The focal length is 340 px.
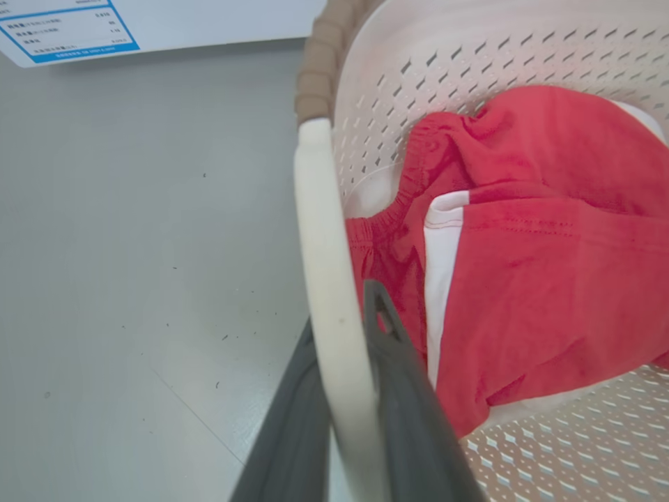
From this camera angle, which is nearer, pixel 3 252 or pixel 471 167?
pixel 471 167

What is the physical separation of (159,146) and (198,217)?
0.195 feet

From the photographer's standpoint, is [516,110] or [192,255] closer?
[516,110]

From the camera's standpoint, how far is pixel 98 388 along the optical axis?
23.6 centimetres

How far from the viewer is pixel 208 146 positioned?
0.254 m

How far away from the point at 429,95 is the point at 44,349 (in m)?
0.296

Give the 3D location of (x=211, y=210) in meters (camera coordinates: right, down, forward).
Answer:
(-0.087, -0.029, 0.251)

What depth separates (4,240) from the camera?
0.248 m

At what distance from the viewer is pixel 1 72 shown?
263mm

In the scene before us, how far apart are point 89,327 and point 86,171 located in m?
0.111

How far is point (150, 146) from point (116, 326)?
13.0 cm

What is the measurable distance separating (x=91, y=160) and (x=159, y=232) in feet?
0.240

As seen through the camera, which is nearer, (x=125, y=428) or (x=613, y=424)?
(x=613, y=424)

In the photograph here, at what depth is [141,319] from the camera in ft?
0.805

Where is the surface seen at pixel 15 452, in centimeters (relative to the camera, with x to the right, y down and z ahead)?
(-21.4, 13.5, 22.6)

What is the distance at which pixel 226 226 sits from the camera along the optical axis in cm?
25.0

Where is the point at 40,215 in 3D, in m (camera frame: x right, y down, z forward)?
(-0.208, -0.025, 0.251)

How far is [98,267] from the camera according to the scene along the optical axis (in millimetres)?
249

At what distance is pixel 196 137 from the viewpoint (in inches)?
10.04

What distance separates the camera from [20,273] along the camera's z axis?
24.6 cm

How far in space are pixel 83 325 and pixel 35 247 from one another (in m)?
0.065
